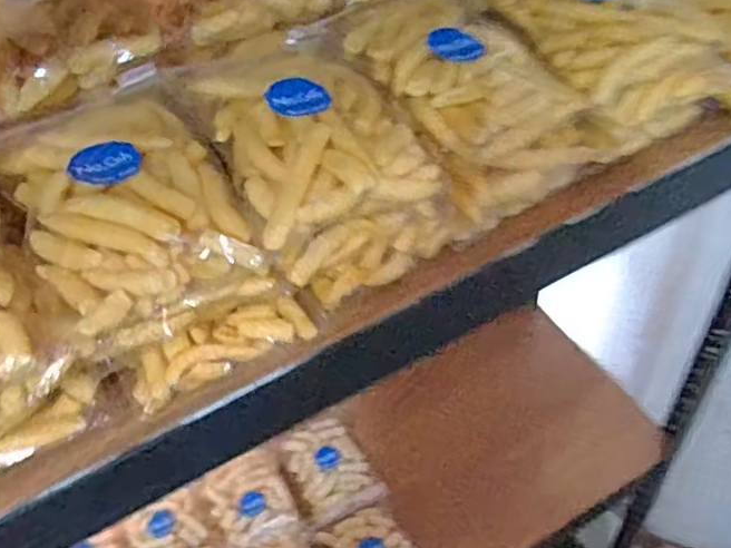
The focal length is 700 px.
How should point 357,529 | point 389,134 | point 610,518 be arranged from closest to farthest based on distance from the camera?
1. point 389,134
2. point 357,529
3. point 610,518

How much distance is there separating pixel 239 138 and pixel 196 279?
72 mm

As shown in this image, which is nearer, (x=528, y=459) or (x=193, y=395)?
(x=193, y=395)

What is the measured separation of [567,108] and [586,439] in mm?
573

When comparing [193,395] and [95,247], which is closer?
[95,247]

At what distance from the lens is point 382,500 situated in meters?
0.78

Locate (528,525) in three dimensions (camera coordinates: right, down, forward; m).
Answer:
(0.185, 0.283, 0.784)

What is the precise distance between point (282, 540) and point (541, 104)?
22.34 inches

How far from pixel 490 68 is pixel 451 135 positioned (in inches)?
1.73

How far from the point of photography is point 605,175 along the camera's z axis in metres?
0.38

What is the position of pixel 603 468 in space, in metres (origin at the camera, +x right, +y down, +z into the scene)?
(0.272, 0.222, 0.788)

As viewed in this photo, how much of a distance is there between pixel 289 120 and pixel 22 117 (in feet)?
0.41

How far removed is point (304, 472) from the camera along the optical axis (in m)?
0.83

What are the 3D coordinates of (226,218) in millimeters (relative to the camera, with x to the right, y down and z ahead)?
(-59, -24, 305)

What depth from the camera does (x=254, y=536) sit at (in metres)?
0.75

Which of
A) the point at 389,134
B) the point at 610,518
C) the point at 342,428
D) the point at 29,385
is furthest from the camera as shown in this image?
the point at 610,518

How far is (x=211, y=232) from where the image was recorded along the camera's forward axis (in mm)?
299

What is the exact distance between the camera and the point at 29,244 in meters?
0.30

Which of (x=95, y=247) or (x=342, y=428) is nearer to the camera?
(x=95, y=247)

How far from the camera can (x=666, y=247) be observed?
0.85 meters

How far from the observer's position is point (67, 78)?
1.118ft

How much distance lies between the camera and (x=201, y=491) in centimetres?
78.7

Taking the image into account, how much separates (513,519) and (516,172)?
56.3 centimetres
